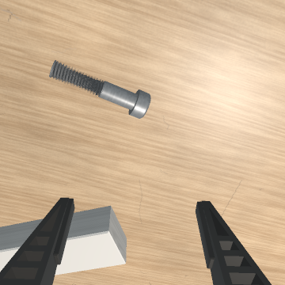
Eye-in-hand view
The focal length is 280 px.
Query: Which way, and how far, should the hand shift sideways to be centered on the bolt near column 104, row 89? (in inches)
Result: Left by 0.5 inches.
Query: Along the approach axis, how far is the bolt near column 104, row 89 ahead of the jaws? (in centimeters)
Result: 0.7 centimeters.
